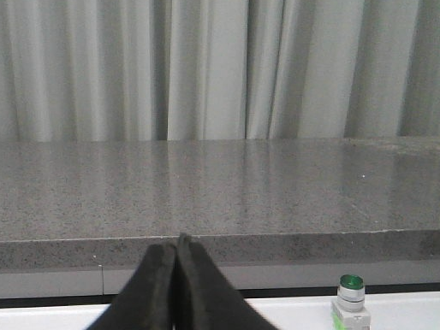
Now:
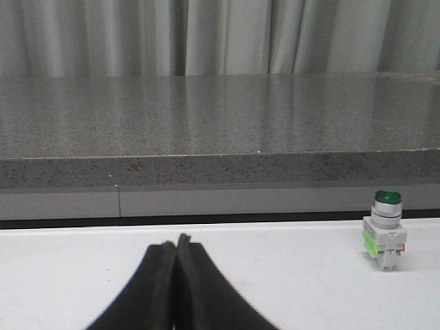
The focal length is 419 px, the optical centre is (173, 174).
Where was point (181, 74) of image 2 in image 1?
[163, 139]
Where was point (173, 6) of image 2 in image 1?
[155, 78]
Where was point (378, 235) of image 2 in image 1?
[344, 318]
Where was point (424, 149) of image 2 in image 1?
[384, 230]
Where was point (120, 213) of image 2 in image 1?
[102, 290]
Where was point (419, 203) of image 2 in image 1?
[383, 279]
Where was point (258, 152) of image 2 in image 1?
[234, 233]
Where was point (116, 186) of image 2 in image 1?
[100, 266]
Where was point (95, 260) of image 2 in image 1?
out of view
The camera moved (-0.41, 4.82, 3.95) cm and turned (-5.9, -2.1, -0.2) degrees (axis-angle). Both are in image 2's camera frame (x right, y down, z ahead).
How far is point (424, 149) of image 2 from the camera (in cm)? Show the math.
Match in image 1: (384, 230)
Lens distortion: small
Without the rotation = (384, 230) rotated by (5.9, 2.1, 0.2) degrees = (402, 188)
Disparity in y = 188 − 149 = 39 px
Pixels from centre = 188 − 174 = 14 px
Depth = (focal length × move down − pixels from centre × move ahead) / disparity = (419 × 4.82 − 14 × 3.95) / 39 = (2019.58 − 55.3) / 39 = 1964.28 / 39 = 50.4 cm
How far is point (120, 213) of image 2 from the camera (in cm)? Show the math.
Match in image 1: (102, 290)
Lens distortion: small
Without the rotation = (102, 290) rotated by (5.9, 2.1, 0.2) degrees = (119, 244)
Disparity in y = 244 − 213 = 31 px
Pixels from centre = 244 − 174 = 70 px
Depth = (focal length × move down − pixels from centre × move ahead) / disparity = (419 × 4.82 − 70 × 3.95) / 31 = (2019.58 − 276.5) / 31 = 1743.08 / 31 = 56.2 cm
